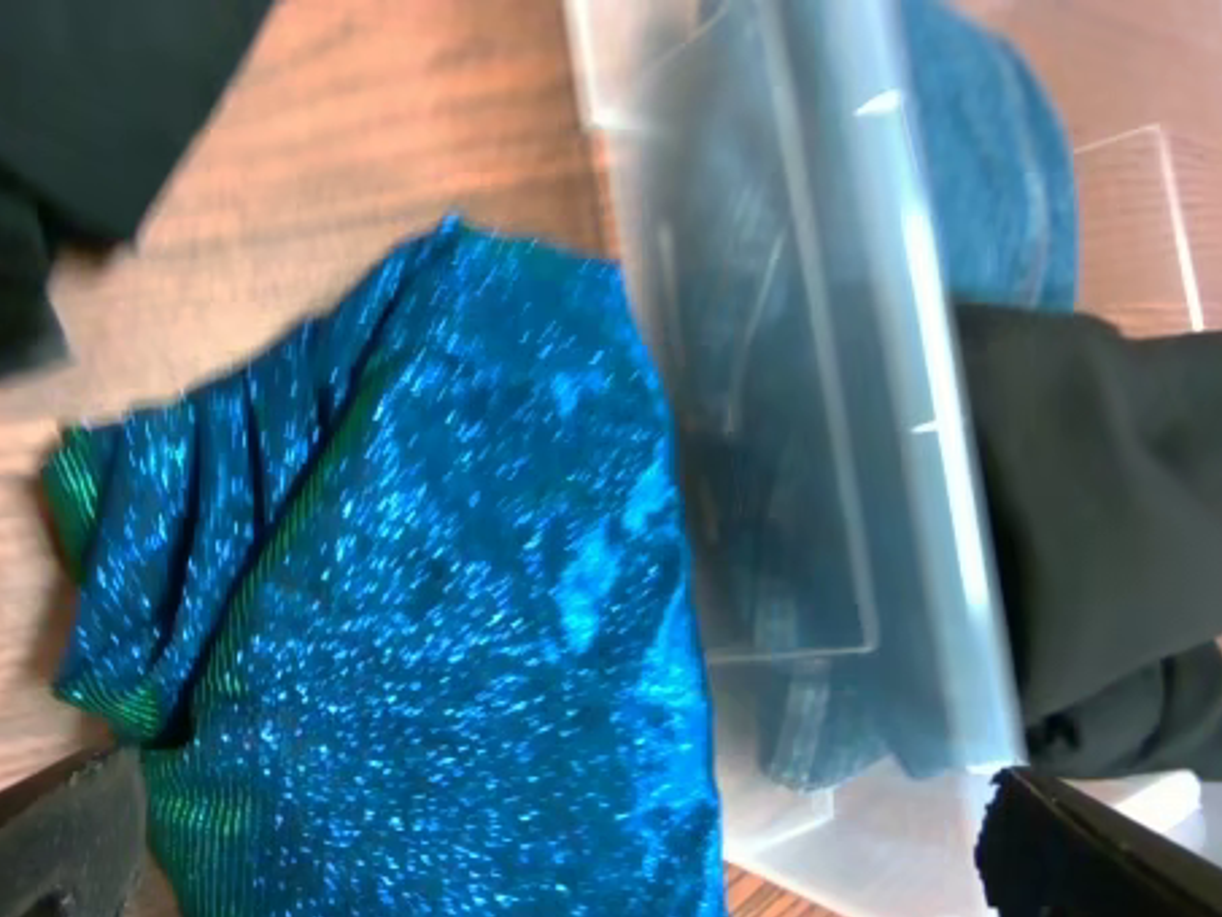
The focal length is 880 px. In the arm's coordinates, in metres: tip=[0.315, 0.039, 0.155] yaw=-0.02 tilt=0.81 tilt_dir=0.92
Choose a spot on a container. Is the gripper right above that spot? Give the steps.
Container: at (775, 230)
Spot straight below the gripper: (303, 721)
Gap right in the image: about 0.122 m
Gap up in the image: about 0.132 m
Image right, in the arm's axes = (cos(yaw), sin(yaw)) = (cos(-0.02), sin(-0.02)) = (1.000, -0.020)
Image up, in the arm's axes = (-sin(yaw), cos(yaw)) = (0.020, 1.000)
Move = gap right * image right + gap up * image up = 0.122 * (1.000, -0.020) + 0.132 * (0.020, 1.000) = (0.125, 0.130) m
New position = tip + move = (0.315, 0.039) + (0.125, 0.130) = (0.440, 0.169) m
Length of the move = sqrt(0.125^2 + 0.130^2) = 0.180 m
Lined up (within 0.02 m)? 0.180 >= 0.02, so no
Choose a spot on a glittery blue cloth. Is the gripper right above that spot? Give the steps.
Glittery blue cloth: at (384, 648)
Spot straight below the gripper: (303, 721)
Gap right in the image: about 0.017 m
Gap up in the image: about 0.014 m
Image right, in the arm's axes = (cos(yaw), sin(yaw)) = (cos(-0.02), sin(-0.02)) = (1.000, -0.020)
Image up, in the arm's axes = (-sin(yaw), cos(yaw)) = (0.020, 1.000)
Move = gap right * image right + gap up * image up = 0.017 * (1.000, -0.020) + 0.014 * (0.020, 1.000) = (0.017, 0.014) m
New position = tip + move = (0.315, 0.039) + (0.017, 0.014) = (0.332, 0.053) m
Length of the move = sqrt(0.017^2 + 0.014^2) = 0.022 m
Lined up (within 0.02 m)? 0.022 >= 0.02, so no
